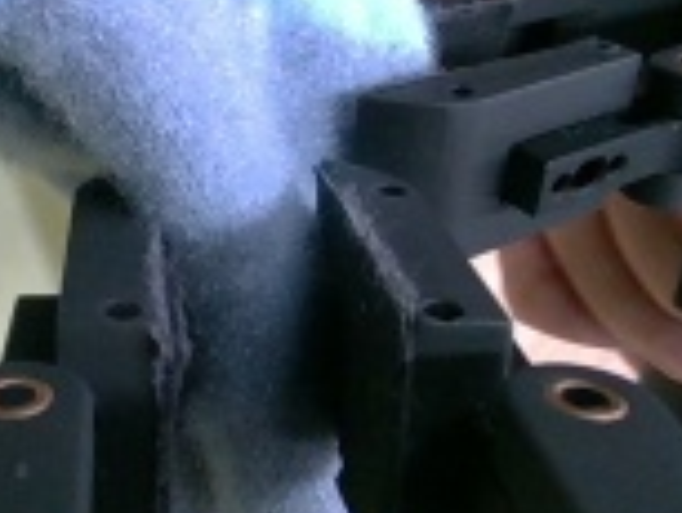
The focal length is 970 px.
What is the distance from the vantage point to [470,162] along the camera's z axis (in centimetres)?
12.6

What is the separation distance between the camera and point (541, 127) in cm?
13.5

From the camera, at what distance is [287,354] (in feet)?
0.298

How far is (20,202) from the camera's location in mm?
238

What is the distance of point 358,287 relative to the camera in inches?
3.26

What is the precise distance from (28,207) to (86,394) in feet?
0.628

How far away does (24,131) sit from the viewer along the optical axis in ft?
0.288

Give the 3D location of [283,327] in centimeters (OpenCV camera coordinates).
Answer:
(-0.6, 0.6, 9.0)

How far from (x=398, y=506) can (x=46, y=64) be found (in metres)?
0.046

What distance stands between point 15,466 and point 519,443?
3.0 cm

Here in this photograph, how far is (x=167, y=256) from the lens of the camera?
0.278 ft

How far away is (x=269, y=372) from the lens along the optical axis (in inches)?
3.54

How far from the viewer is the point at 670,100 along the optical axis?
14.2 centimetres

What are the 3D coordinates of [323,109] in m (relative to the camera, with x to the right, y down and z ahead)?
(-0.002, -0.017, 0.112)

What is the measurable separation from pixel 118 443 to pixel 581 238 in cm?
16.0

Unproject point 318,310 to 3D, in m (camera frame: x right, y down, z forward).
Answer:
(-0.002, 0.005, 0.093)
